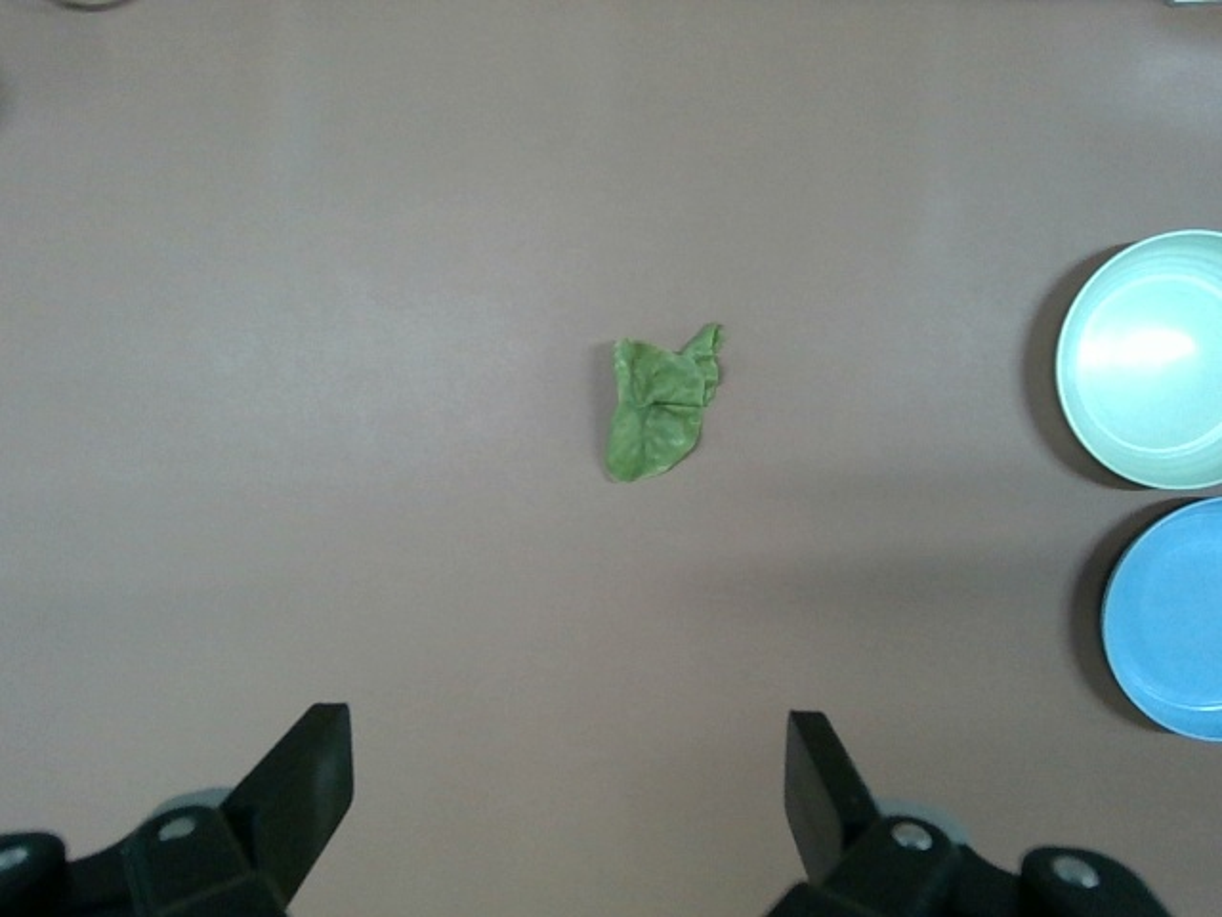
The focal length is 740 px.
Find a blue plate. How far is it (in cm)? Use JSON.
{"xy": [1165, 591], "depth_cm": 58.7}
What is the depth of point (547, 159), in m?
0.58
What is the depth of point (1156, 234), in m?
0.58
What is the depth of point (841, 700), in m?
0.61
